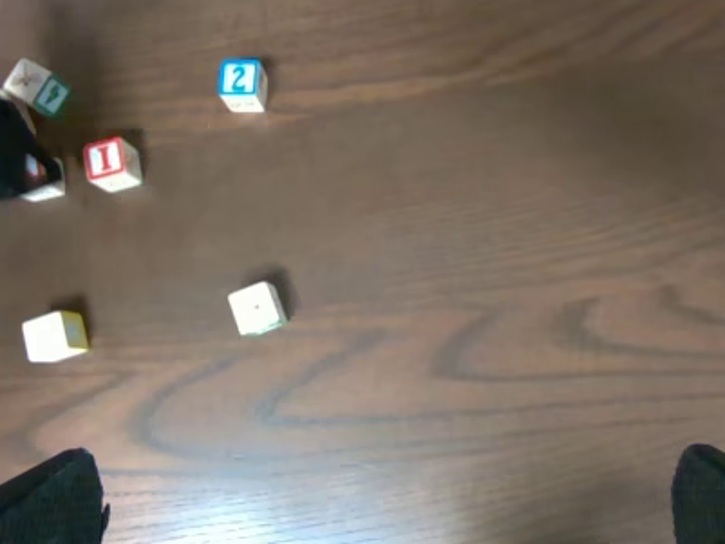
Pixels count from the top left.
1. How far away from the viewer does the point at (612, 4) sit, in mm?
465
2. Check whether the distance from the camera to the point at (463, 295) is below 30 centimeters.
no
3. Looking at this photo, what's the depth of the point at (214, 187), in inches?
19
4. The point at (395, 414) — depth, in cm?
43
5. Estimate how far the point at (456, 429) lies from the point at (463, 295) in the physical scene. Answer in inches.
4
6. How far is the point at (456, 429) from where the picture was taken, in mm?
424
